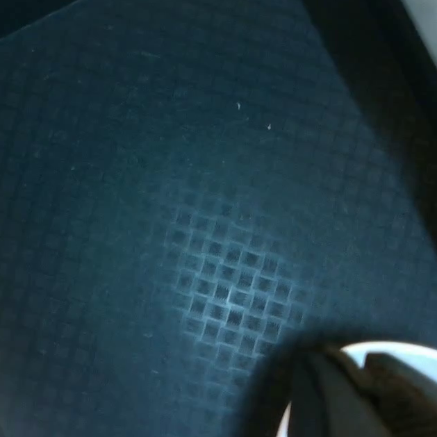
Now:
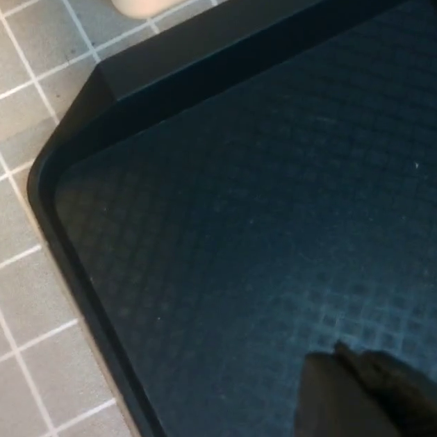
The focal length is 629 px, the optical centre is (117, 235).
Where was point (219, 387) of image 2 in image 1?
[40, 342]
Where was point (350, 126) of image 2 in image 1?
[175, 63]
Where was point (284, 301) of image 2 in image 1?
[106, 251]
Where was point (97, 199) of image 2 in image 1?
out of view
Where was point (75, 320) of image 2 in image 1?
out of view
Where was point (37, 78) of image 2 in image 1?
out of view
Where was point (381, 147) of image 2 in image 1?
[206, 86]
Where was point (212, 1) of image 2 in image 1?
out of view
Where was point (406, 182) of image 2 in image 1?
[229, 124]
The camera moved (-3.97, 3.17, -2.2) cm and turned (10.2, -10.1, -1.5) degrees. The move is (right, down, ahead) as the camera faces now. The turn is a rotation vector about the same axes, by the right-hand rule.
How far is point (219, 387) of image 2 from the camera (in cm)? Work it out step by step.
Same point in image 1: (40, 342)
Lens distortion: small
Corrected for the turn = (40, 342) rotated by (-10.2, 10.1, 1.5) degrees = (146, 461)
Disparity in y = 461 - 387 = 74 px
Pixels from centre = 461 - 235 = 226 px
Depth = (focal length · move down - pixels from centre · move ahead) / disparity = (629 · 3.17 - 226 · (-2.2)) / 74 = (1993.93 - (-497.2)) / 74 = 2491.13 / 74 = 33.7 cm
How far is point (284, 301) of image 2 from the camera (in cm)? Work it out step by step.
Same point in image 1: (106, 251)
Lens distortion: small
Corrected for the turn = (106, 251) rotated by (-10.2, 10.1, 1.5) degrees = (217, 367)
Disparity in x = 217 - 284 = -67 px
Pixels from centre = 217 - 117 = 100 px
Depth = (focal length · move right - pixels from centre · move ahead) / disparity = (629 · (-3.97) - 100 · (-2.2)) / (-67) = (-2497.13 - (-220)) / (-67) = -2277.13 / (-67) = 34.0 cm
